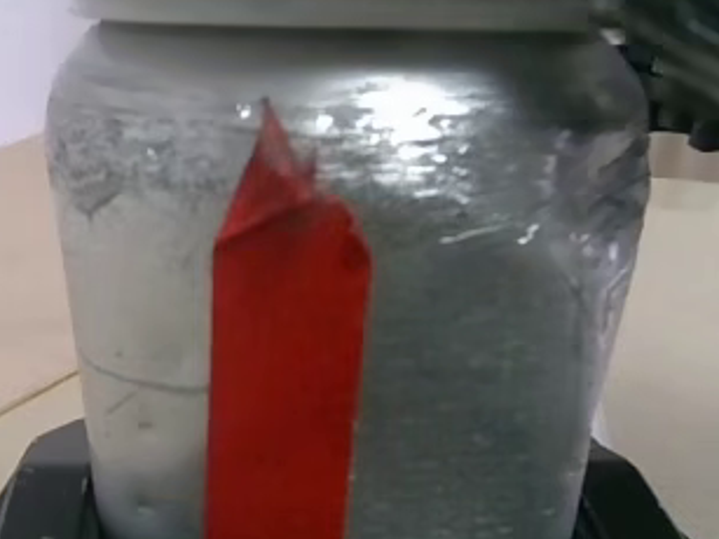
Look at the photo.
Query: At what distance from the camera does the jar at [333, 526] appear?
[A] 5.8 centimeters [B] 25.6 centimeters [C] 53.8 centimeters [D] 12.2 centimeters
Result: A
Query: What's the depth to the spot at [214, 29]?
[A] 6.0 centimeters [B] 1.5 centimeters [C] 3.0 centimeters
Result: A
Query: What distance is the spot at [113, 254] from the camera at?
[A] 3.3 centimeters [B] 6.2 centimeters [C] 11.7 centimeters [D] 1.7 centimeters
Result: B
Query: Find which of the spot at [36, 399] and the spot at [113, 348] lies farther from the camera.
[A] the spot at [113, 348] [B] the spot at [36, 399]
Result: B
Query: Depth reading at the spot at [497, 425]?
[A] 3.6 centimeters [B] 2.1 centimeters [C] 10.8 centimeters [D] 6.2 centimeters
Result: D
